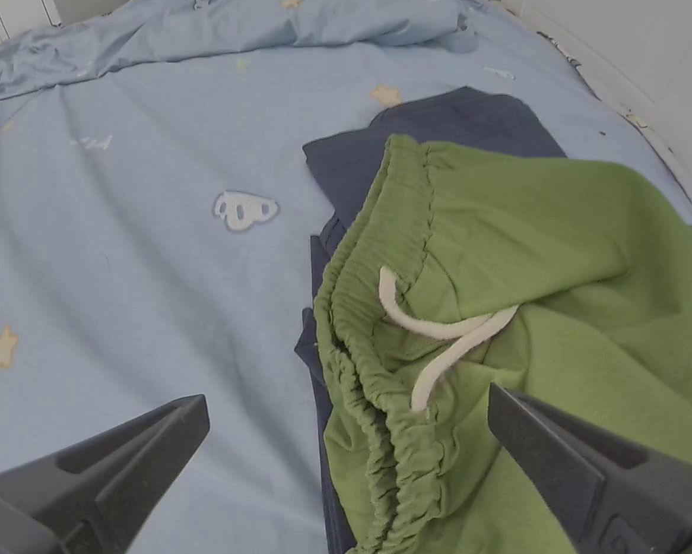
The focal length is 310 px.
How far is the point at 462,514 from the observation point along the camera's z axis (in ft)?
0.39

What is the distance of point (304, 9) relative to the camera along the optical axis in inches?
14.00

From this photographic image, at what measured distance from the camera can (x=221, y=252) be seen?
199 millimetres

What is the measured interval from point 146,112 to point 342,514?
16.20 inches

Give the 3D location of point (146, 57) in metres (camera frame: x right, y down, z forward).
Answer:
(-0.318, -0.339, 0.356)

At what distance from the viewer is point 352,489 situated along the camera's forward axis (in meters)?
0.12

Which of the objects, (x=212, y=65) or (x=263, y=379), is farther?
(x=212, y=65)

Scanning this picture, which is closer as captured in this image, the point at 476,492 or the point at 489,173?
the point at 476,492

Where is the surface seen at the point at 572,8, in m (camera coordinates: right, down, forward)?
(0.496, -0.558, 0.413)

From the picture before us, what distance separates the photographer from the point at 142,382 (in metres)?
0.15

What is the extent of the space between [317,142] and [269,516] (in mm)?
260

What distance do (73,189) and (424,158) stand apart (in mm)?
319

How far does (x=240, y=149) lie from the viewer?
9.89 inches

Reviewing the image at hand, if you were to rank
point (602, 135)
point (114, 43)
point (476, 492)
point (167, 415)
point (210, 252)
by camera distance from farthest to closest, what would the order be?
point (114, 43), point (602, 135), point (210, 252), point (476, 492), point (167, 415)

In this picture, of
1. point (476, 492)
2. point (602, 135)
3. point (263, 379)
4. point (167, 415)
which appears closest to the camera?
point (167, 415)

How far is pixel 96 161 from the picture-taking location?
0.802 ft

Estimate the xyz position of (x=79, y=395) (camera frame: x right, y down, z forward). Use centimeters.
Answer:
(-16.0, 7.6, 14.4)

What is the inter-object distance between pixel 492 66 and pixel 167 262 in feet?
1.61

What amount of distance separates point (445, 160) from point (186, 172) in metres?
0.21

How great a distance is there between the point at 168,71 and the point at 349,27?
0.903 ft

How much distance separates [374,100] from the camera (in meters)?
0.29

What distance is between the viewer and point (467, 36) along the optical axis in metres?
0.39

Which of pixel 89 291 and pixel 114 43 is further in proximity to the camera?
pixel 114 43
